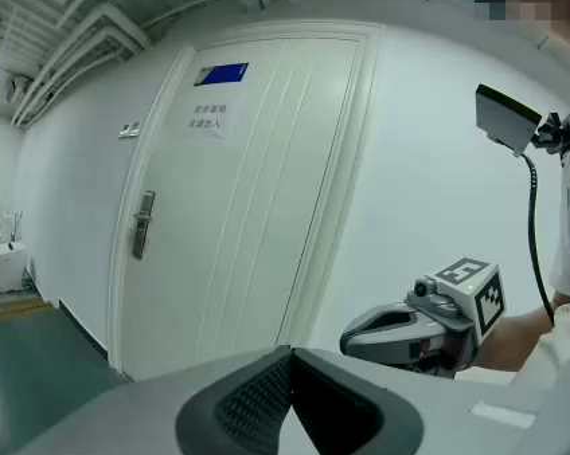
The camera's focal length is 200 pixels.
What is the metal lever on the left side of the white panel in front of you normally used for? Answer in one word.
Opening
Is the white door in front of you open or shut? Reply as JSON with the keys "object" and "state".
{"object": "door", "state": "shut"}
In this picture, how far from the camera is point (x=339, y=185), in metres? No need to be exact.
0.64 m or so.
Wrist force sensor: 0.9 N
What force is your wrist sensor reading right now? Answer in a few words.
0.9 N
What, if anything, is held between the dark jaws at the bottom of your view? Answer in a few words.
Nothing that I can see.
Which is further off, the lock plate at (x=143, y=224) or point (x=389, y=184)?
That would be the lock plate at (x=143, y=224).
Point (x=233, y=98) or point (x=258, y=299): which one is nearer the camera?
Point (x=258, y=299) is nearer the lens.
